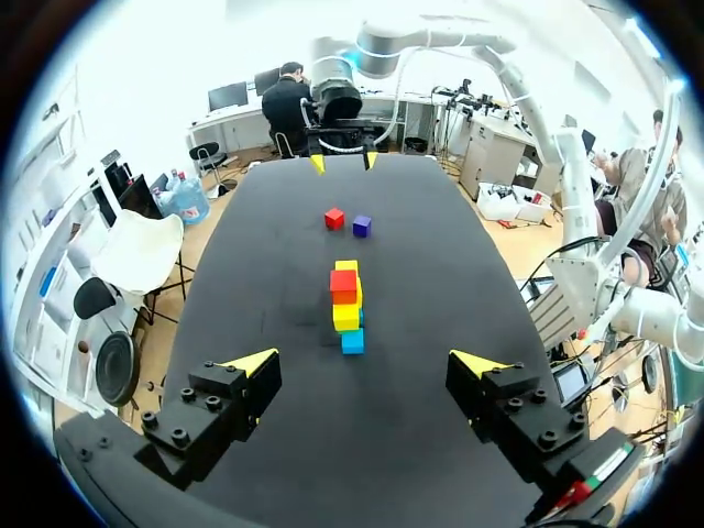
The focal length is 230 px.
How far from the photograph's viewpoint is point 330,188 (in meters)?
0.614

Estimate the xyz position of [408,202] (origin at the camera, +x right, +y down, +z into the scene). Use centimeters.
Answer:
(11.9, -17.2, 57.8)

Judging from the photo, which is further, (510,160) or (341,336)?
(510,160)

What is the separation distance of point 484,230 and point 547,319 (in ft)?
1.280

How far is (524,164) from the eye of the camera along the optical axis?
1.741 m

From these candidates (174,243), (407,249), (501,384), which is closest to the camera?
(501,384)

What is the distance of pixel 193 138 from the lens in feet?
6.289

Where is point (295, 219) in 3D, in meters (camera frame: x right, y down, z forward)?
(-0.159, -0.118, 0.524)

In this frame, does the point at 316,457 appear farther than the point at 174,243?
No

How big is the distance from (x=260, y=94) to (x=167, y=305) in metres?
2.615

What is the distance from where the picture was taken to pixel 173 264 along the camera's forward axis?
3.123 feet

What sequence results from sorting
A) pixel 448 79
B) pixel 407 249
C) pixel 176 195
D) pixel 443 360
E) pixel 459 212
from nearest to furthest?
1. pixel 443 360
2. pixel 407 249
3. pixel 459 212
4. pixel 176 195
5. pixel 448 79

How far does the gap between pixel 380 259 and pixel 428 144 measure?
272.0cm

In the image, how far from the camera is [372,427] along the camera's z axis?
25.9cm

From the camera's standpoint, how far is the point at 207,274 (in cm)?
41.0

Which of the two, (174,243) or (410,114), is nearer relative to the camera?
(174,243)

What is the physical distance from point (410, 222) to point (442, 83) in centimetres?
282.7

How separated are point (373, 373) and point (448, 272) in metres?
0.244

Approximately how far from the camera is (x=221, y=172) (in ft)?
7.754

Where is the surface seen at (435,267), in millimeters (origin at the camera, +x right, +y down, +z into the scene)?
(142, -3, 441)

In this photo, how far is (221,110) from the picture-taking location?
2082 mm

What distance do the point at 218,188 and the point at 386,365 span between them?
8.179 feet

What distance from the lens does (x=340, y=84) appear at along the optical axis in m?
0.353
